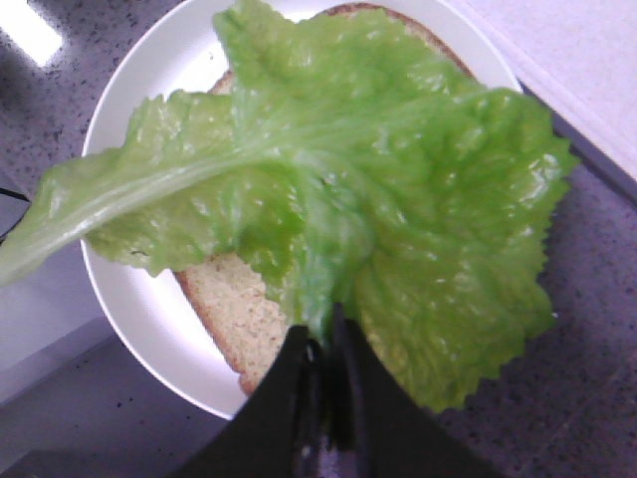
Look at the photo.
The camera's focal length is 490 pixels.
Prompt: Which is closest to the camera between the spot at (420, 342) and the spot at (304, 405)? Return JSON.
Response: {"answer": "spot at (304, 405)"}

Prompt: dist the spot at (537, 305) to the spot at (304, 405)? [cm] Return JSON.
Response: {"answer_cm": 8.7}

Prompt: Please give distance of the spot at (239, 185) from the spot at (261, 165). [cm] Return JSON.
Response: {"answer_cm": 0.9}

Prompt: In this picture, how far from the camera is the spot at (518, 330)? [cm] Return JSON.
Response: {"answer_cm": 13.5}

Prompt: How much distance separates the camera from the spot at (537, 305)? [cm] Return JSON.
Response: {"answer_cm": 14.1}

